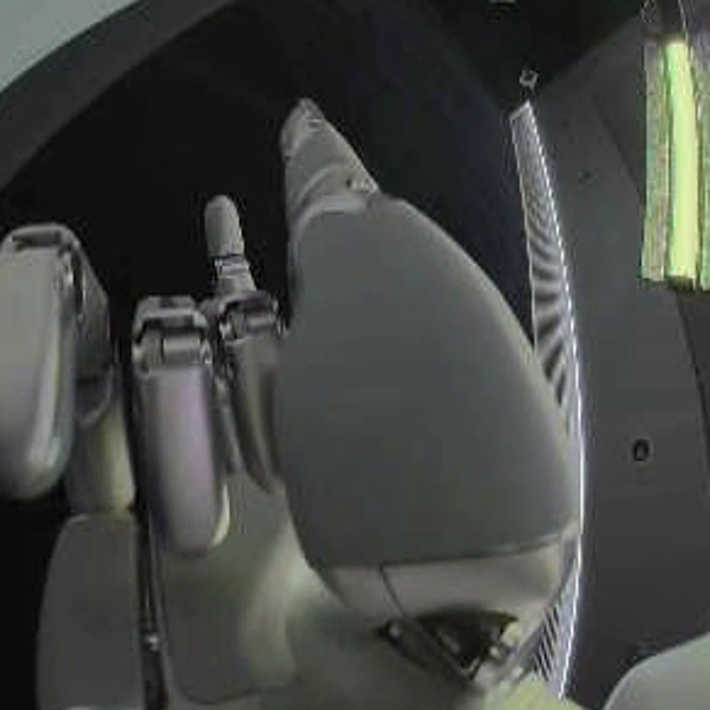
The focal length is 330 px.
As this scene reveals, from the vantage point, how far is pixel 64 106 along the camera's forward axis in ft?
0.573

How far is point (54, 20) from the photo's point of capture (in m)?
0.102

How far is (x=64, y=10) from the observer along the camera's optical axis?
0.341 feet

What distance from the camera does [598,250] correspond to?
1.396 metres

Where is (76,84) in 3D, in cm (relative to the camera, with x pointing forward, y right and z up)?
(17.3, -24.0, 17.6)

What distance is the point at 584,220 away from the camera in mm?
1492

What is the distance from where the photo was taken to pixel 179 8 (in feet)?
0.788

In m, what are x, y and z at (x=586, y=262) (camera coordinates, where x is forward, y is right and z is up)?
(1.433, 1.193, 0.314)

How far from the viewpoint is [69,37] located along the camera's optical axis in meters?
0.123

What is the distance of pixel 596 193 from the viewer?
58.01 inches

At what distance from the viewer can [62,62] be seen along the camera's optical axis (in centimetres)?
13.9
